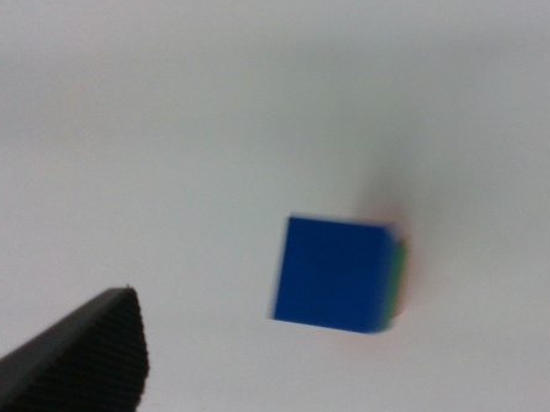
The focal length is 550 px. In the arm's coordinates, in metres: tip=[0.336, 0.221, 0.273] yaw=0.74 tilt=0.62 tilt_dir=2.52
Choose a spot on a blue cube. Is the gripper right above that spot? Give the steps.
Blue cube: pixel (341, 261)
Going straight down, the gripper lands at: (403, 342)
Offset right in the picture ≈ -0.025 m
Offset up in the picture ≈ 0.039 m
Picture right, in the arm's axes = (cos(yaw), sin(yaw)) = (cos(0.74), sin(0.74)) = (0.738, 0.674)
Picture up, in the arm's axes = (-sin(yaw), cos(yaw)) = (-0.674, 0.738)
Move = offset right × picture right + offset up × picture up = -0.025 × (0.738, 0.674) + 0.039 × (-0.674, 0.738) = (-0.045, 0.012) m
New position = tip + move = (0.336, 0.221) + (-0.045, 0.012) = (0.291, 0.233) m
Distance to move = √((-0.045)² + 0.012²) = 0.047 m
Lined up (within 0.02 m)? 0.047 ≥ 0.02, so no
